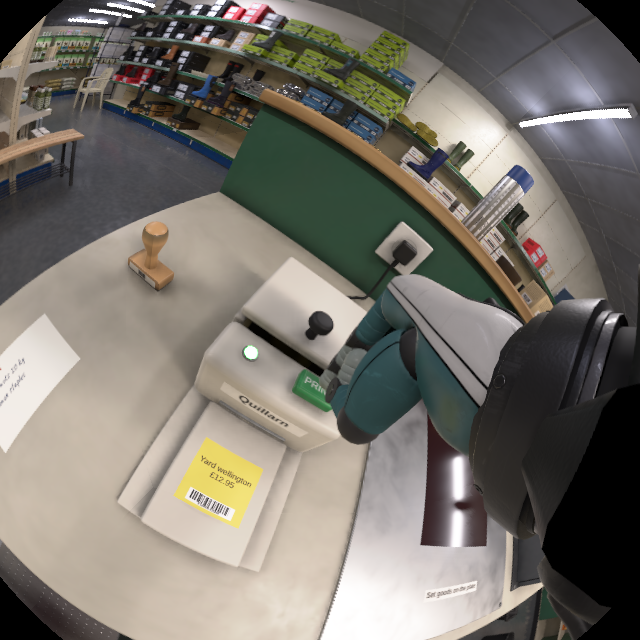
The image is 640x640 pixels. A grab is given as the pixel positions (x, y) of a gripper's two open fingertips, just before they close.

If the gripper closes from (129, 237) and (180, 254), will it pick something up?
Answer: Yes

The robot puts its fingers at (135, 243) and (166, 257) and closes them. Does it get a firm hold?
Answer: Yes

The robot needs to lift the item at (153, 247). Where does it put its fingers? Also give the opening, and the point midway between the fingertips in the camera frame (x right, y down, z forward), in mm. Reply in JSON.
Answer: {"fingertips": [[136, 234], [171, 261]], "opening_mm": 62, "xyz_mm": [-186, -81, 224]}

